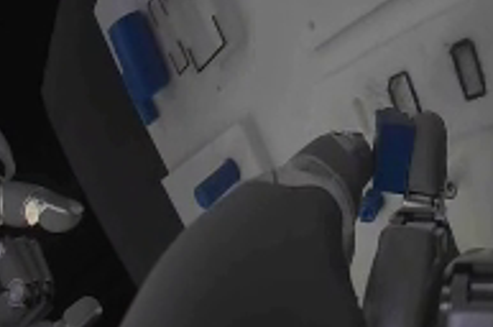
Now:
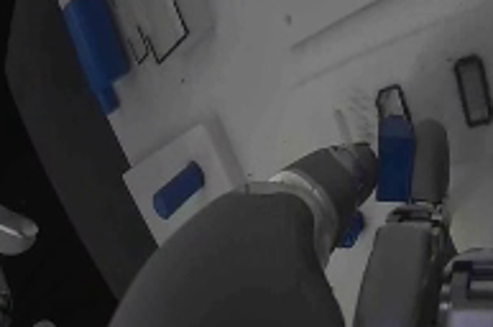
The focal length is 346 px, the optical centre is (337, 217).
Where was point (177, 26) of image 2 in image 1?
[215, 38]
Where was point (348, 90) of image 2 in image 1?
[364, 81]
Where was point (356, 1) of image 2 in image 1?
[366, 4]
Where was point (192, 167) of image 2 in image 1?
[229, 163]
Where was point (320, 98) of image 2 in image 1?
[341, 90]
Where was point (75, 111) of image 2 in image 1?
[114, 125]
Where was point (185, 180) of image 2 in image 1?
[222, 175]
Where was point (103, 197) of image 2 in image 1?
[141, 206]
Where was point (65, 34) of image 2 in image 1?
[107, 54]
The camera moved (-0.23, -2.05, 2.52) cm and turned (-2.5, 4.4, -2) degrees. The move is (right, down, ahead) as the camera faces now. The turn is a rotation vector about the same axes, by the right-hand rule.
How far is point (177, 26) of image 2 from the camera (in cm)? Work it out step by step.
Match in image 1: (215, 38)
Lens distortion: too large to triangulate
Depth by eye ≈ 16.8 cm
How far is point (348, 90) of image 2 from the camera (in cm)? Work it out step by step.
Match in image 1: (364, 81)
Lens distortion: too large to triangulate
Depth by eye ≈ 15.7 cm
